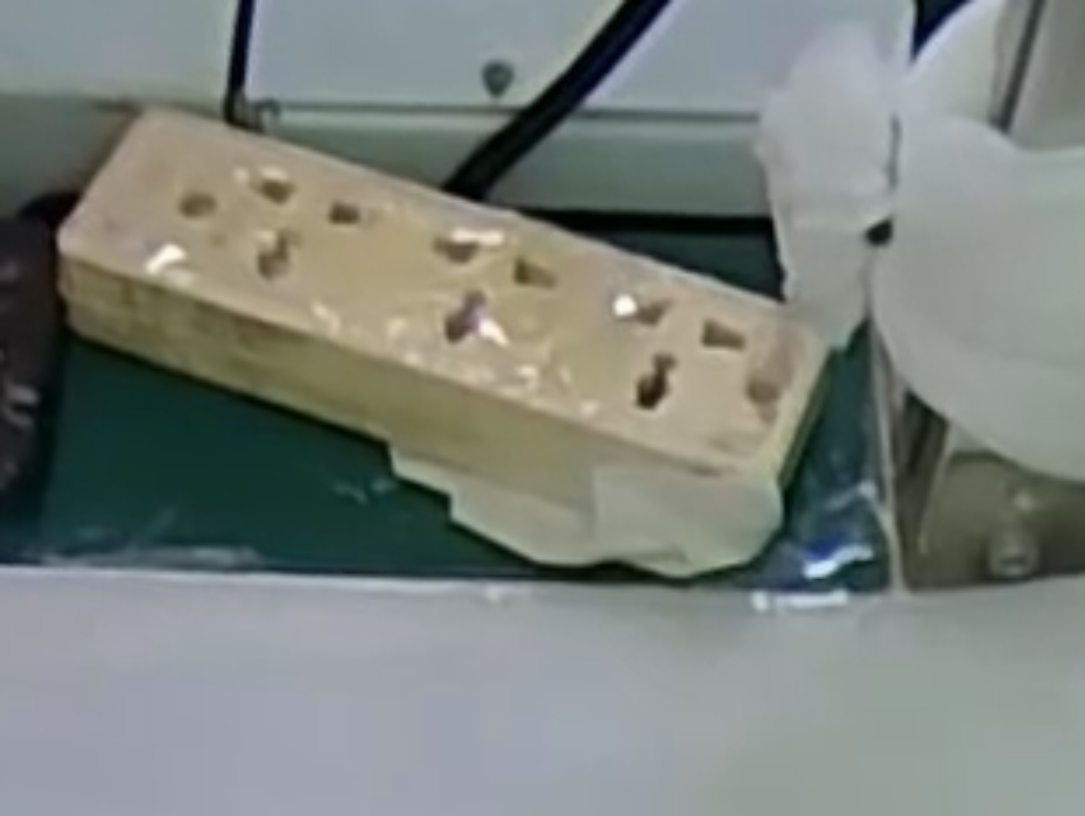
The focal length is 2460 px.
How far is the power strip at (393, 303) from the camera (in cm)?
55.8
